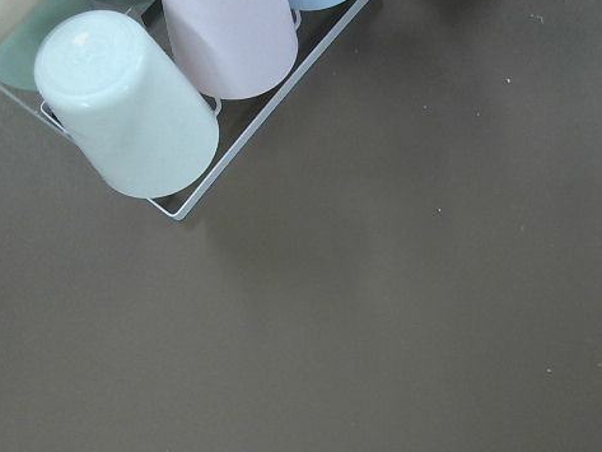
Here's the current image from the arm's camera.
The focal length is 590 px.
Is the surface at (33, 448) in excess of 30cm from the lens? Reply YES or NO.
YES.

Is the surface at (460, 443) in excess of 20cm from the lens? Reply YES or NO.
YES.

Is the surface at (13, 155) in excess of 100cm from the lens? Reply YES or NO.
NO.

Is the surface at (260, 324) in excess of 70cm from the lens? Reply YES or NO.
NO.

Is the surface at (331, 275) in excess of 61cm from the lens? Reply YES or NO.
NO.

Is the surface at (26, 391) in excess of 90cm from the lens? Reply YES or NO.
NO.

